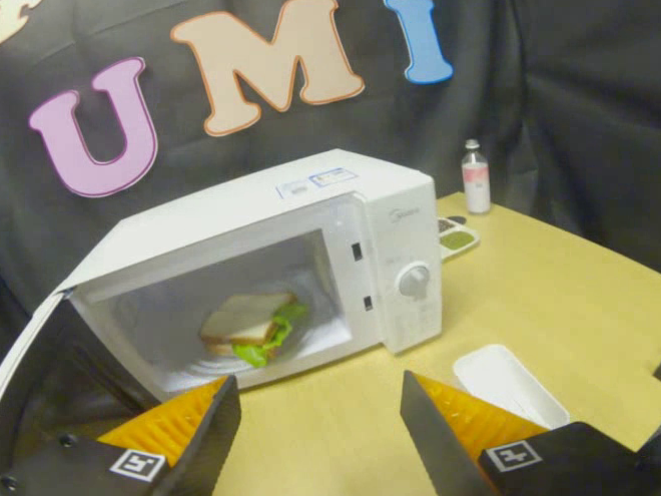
From the camera's viewpoint, the closer of the boxy white microwave at (313,219) and the spot at pixel (259,303) is the boxy white microwave at (313,219).
Of the spot at pixel (175,452) and the spot at pixel (142,140), the lower depth value goes to the spot at pixel (175,452).
From the lens, the spot at pixel (410,37) is about 596 millimetres away.
